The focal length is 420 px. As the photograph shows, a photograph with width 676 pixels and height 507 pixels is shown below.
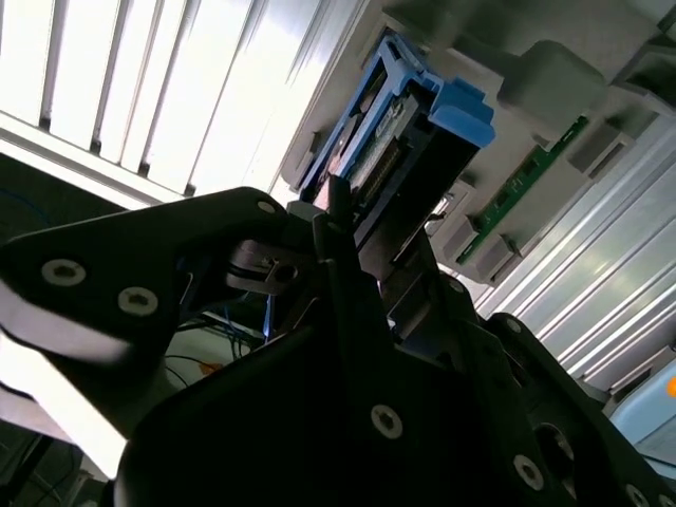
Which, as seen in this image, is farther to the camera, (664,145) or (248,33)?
(664,145)

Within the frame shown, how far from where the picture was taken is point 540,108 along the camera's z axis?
16.0 centimetres

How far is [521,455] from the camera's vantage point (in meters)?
0.071

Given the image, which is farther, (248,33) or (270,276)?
(248,33)

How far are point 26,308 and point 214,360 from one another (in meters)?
1.461

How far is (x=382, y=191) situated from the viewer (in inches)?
5.33

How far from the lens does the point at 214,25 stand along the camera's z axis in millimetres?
280

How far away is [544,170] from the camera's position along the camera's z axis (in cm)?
28.6

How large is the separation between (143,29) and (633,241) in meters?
0.416

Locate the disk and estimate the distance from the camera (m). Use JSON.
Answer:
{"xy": [406, 138], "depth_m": 0.130}

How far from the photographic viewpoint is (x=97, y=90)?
1.009 feet

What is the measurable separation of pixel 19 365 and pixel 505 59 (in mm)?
194

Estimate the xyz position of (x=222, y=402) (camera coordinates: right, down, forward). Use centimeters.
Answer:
(-1.8, 2.3, 6.4)

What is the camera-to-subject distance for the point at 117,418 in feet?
0.205

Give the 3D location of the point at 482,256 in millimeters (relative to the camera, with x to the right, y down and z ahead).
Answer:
(123, 4, 353)

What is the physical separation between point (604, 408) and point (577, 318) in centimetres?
11.9

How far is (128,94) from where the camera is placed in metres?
0.308

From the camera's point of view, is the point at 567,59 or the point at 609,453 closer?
the point at 609,453
